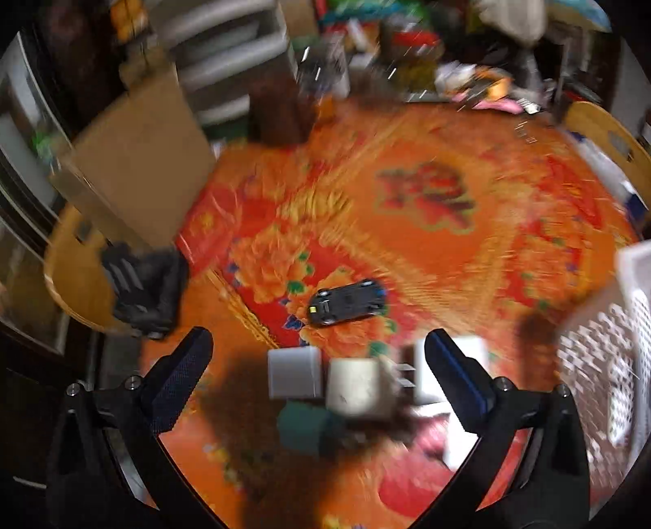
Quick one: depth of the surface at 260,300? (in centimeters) approximately 26.6 centimeters
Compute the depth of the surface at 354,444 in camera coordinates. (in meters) approximately 0.175 meters
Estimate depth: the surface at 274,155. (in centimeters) approximately 39.8 centimeters
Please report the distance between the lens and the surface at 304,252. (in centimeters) approximately 28.8 centimeters
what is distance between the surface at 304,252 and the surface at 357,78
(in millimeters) approximately 400 millimeters
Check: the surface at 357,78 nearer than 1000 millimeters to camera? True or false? true
